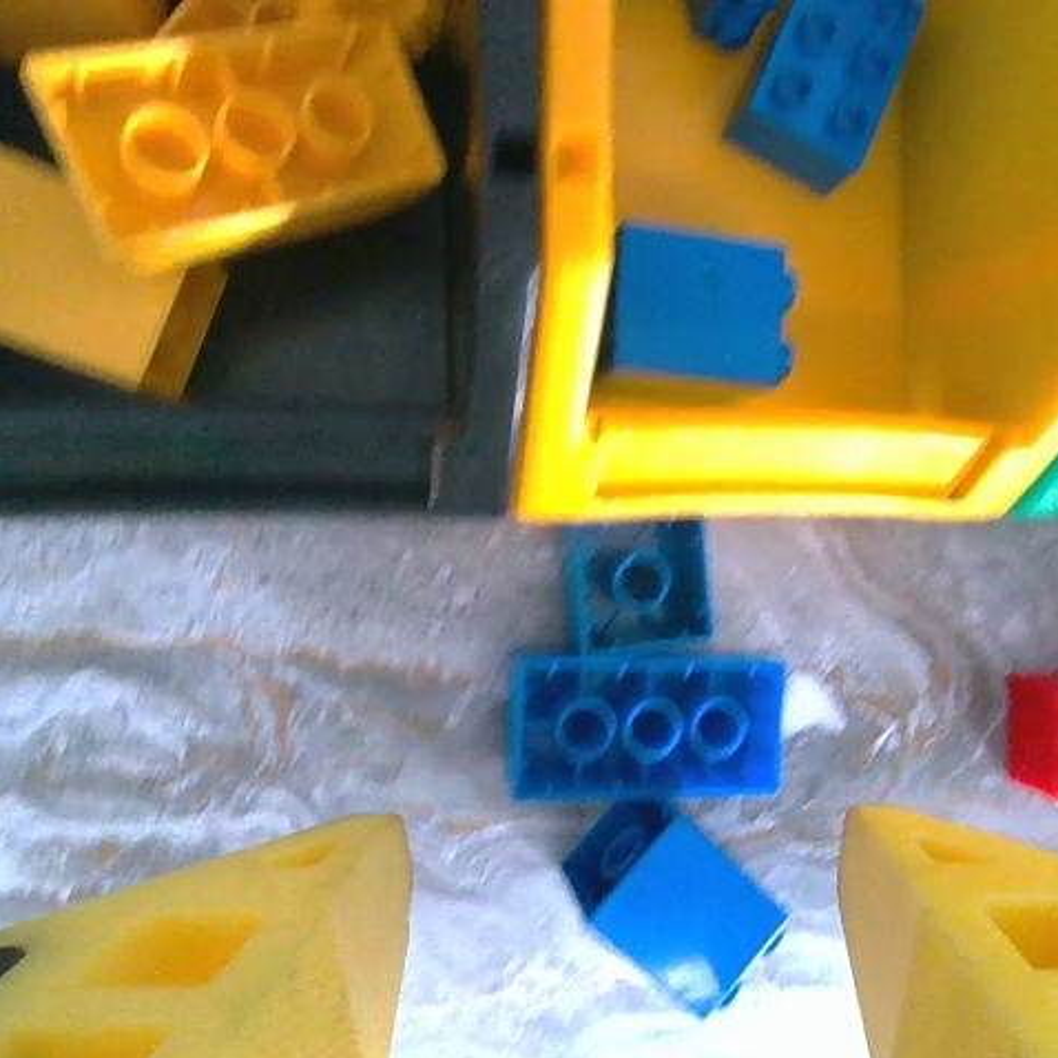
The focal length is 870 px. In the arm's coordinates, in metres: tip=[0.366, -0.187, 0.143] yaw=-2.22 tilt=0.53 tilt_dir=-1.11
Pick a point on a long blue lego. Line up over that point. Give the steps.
Long blue lego: at (605, 729)
Where the gripper would land: (494, 688)
Error right in the picture ≈ 0.023 m
Error up in the picture ≈ -0.007 m
Picture right, in the arm's axes = (cos(yaw), sin(yaw)) = (cos(-2.22), sin(-2.22)) = (-0.605, -0.797)
Picture up, in the arm's axes = (-sin(yaw), cos(yaw)) = (0.797, -0.605)
Move = error right × picture right + error up × picture up = 0.023 × (-0.605, -0.797) + (-0.007) × (0.797, -0.605) = (-0.019, -0.014) m
Goal = tip + move = (0.366, -0.187) + (-0.019, -0.014) = (0.347, -0.201) m
Length of the move = √((-0.019)² + (-0.014)²) = 0.024 m
Lined up before moving (within 0.02 m)? 0.024 ≥ 0.02, so no
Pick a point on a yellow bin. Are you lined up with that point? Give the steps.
Yellow bin: at (992, 266)
Where the gripper would land: (494, 688)
Error right in the picture ≈ 0.110 m
Error up in the picture ≈ 0.100 m
Picture right, in the arm's axes = (cos(yaw), sin(yaw)) = (cos(-2.22), sin(-2.22)) = (-0.605, -0.797)
Picture up, in the arm's axes = (-sin(yaw), cos(yaw)) = (0.797, -0.605)
Move = error right × picture right + error up × picture up = 0.110 × (-0.605, -0.797) + 0.100 × (0.797, -0.605) = (0.013, -0.148) m
Goal = tip + move = (0.366, -0.187) + (0.013, -0.148) = (0.379, -0.335) m
Length of the move = √(0.013² + (-0.148)²) = 0.149 m
Lined up (within 0.02 m)? 0.149 ≥ 0.02, so no
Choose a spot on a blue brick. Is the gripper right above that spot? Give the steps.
Blue brick: at (815, 98)
Where the gripper would land: (494, 688)
Error right in the picture ≈ 0.073 m
Error up in the picture ≈ 0.142 m
Picture right, in the arm's axes = (cos(yaw), sin(yaw)) = (cos(-2.22), sin(-2.22)) = (-0.605, -0.797)
Picture up, in the arm's axes = (-sin(yaw), cos(yaw)) = (0.797, -0.605)
Move = error right × picture right + error up × picture up = 0.073 × (-0.605, -0.797) + 0.142 × (0.797, -0.605) = (0.069, -0.144) m
Goal = tip + move = (0.366, -0.187) + (0.069, -0.144) = (0.435, -0.331) m
Length of the move = √(0.069² + (-0.144)²) = 0.160 m
Lined up (within 0.02 m)? 0.160 ≥ 0.02, so no
